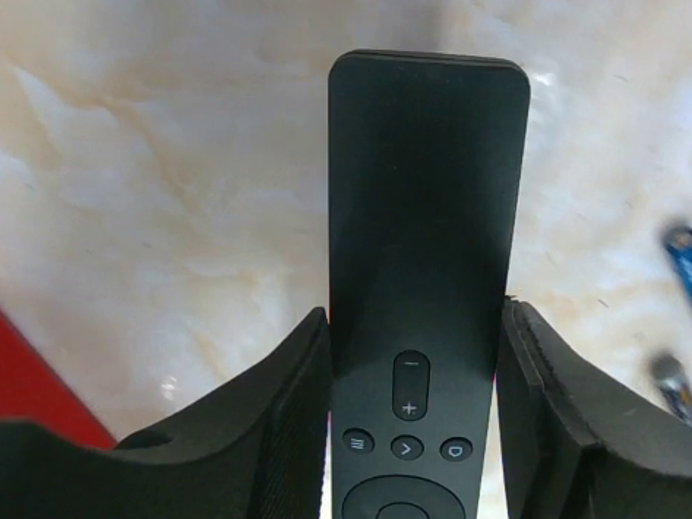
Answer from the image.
Question: distance from camera to the spot at pixel <637, 218>?
Answer: 0.170 m

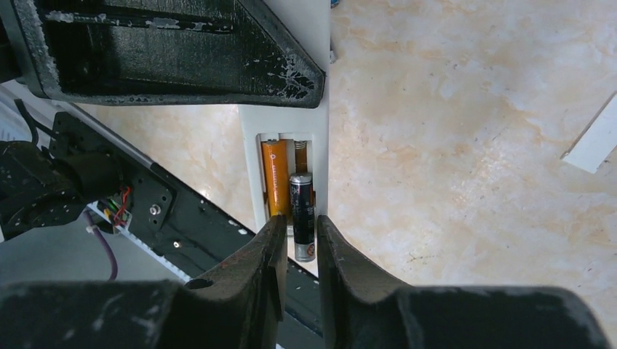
Question: distance from camera to the spot at pixel <592, 265>?
Answer: 0.281 m

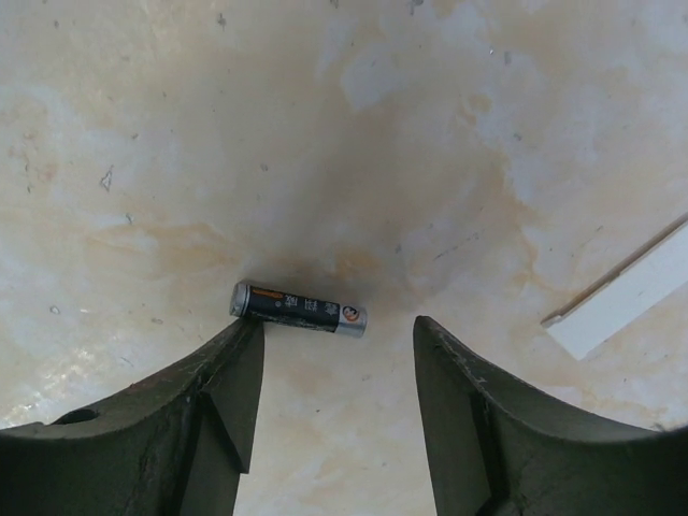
Question: distance from camera to the spot at pixel <563, 323>?
Answer: 0.171 m

